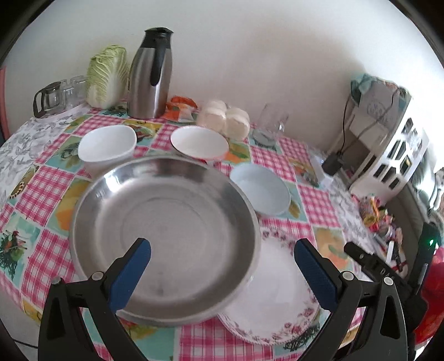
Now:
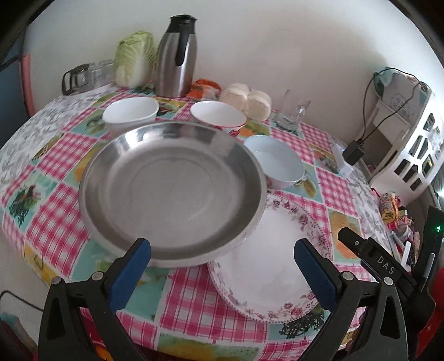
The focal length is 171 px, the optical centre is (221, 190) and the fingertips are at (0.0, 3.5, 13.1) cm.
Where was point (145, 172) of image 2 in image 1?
[134, 218]
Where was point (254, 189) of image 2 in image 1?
[247, 230]
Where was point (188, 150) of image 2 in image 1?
[173, 188]
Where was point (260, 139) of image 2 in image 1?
[245, 168]
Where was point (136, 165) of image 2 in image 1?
[123, 210]
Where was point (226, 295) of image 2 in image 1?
[233, 329]
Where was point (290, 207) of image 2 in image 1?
[279, 236]
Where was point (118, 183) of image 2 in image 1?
[108, 231]
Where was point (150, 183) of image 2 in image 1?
[141, 230]
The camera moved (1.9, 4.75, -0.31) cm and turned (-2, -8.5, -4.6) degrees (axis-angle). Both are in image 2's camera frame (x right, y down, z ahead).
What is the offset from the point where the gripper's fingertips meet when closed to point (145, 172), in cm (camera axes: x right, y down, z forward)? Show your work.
Same point in image 1: (134, 218)
Lens distortion: too large to triangulate
Depth by eye ≈ 22.3 cm
Right of the camera ≈ -10.7 cm
Down from the camera ≈ -2.6 cm
From the fingertips = (right, down, depth) − fingertips = (-10.7, -2.6, 22.3) − (0.0, 3.5, 13.1) = (-10.7, -6.1, 9.2) cm
Between the fingers? no
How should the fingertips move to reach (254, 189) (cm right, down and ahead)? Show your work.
Same point in image 1: (247, 230)
Lens distortion: small
With the camera's turn undone = (247, 230) rotated by (2, 8.5, 4.6) degrees = (270, 228)
Disparity in y = 228 − 189 = 39 px
Pixels from centre = 228 − 190 = 38 px
Depth = (focal length × move down − pixels from centre × move ahead) ÷ disparity = (171 × 4.75 − 38 × (-0.31)) ÷ 39 = (812.25 − (-11.78)) ÷ 39 = 824.03 ÷ 39 = 21.1 cm
Right of the camera = (x − centre x) × depth ÷ focal length = (254 − 221) × 21.1 ÷ 171 = 4.1 cm
Down from the camera = (y − centre y) × depth ÷ focal length = (189 − 190) × 21.1 ÷ 171 = -0.1 cm
From the fingertips = (right, down, depth) − fingertips = (4.1, -0.1, 21.1) − (0.0, 3.5, 13.1) = (4.1, -3.6, 8.0) cm
Between the fingers? no
